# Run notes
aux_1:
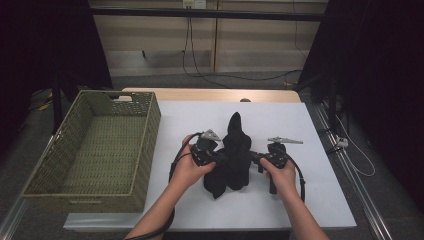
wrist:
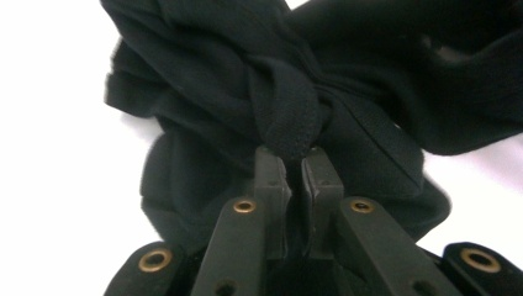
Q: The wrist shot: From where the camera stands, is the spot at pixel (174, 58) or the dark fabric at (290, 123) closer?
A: The dark fabric at (290, 123).
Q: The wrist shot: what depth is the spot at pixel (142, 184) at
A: 15.6 cm.
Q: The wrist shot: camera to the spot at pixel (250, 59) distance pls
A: 12.3 cm.
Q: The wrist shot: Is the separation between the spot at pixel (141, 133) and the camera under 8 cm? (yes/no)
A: No.
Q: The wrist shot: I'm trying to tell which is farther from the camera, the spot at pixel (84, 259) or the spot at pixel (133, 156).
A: The spot at pixel (133, 156).
